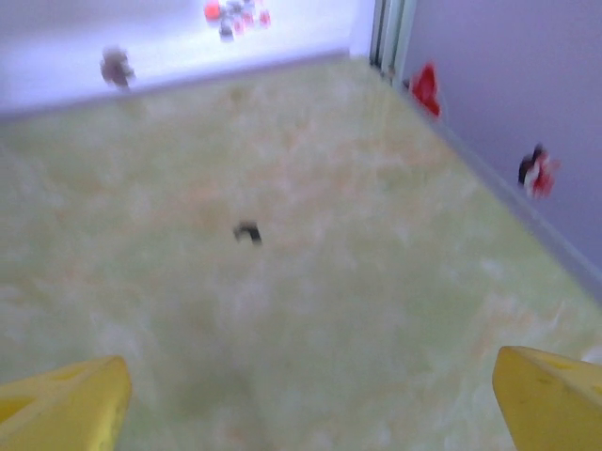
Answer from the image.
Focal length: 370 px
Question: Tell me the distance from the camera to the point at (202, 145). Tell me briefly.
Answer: Maybe 0.329m.

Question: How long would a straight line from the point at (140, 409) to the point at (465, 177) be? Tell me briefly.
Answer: Estimated: 0.275m.

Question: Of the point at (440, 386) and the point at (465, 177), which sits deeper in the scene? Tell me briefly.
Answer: The point at (465, 177).

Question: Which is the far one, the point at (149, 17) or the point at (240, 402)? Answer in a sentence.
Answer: I'd go with the point at (149, 17).

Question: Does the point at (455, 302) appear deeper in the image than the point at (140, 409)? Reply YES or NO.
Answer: YES

